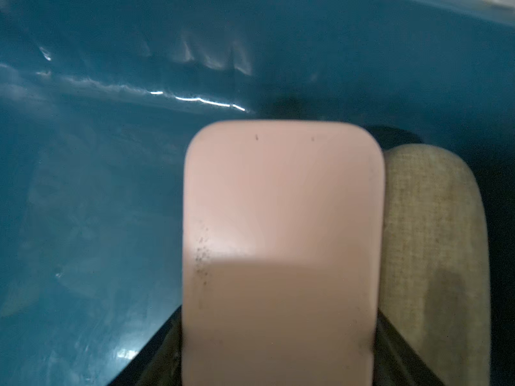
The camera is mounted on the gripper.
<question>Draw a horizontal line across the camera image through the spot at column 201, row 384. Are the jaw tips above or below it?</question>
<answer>The jaw tips appear above the spot at column 201, row 384 in the camera image.</answer>
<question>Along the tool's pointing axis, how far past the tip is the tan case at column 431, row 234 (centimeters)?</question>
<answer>The tan case at column 431, row 234 is 2.0 cm ahead.</answer>
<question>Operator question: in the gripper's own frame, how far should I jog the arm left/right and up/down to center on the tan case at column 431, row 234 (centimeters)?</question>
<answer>It's 7.7 cm right and 2.7 cm up.</answer>
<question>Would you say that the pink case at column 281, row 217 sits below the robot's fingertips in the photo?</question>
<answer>No.</answer>
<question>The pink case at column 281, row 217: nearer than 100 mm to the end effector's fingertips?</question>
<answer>yes</answer>
